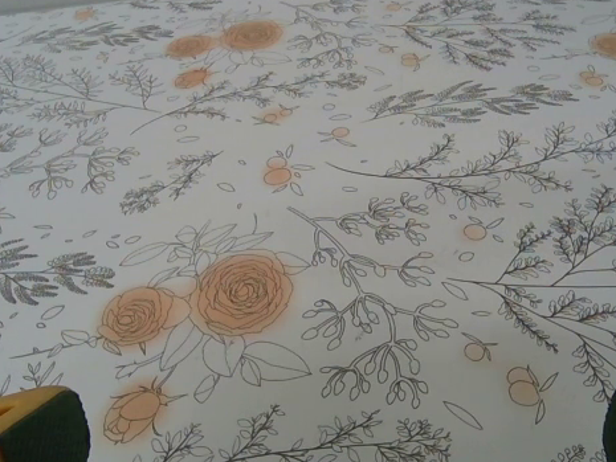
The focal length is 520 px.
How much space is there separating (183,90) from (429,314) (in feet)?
0.653

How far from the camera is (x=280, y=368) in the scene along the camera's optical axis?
183 millimetres

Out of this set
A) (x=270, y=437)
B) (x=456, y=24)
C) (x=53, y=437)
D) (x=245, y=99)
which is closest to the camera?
(x=53, y=437)

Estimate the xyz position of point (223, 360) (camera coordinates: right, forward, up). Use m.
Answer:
(-0.030, 0.188, -0.046)

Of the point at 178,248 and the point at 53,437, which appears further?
the point at 178,248

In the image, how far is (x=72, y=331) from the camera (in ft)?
0.670

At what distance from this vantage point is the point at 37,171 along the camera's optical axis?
271 mm

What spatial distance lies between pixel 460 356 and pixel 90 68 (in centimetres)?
28.6

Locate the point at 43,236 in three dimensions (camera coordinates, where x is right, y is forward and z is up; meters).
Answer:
(-0.118, 0.240, -0.002)

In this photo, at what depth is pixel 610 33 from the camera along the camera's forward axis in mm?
299

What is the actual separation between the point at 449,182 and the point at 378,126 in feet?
0.173

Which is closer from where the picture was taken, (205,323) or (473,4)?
(205,323)

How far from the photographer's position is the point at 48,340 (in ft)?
0.666

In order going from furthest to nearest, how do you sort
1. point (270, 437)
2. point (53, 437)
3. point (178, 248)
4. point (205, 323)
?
point (178, 248) > point (205, 323) > point (270, 437) > point (53, 437)

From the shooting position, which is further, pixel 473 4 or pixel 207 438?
pixel 473 4

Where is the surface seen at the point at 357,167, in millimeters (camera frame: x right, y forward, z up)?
(23, 246, 30)

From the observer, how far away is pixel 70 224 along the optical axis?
243mm

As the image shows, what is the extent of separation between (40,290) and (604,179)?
246 mm

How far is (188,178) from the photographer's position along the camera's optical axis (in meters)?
0.255

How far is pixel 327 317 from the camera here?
19.4 cm

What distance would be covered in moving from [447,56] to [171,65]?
0.550 ft

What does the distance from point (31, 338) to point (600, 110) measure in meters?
0.278

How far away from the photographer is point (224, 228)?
230 mm
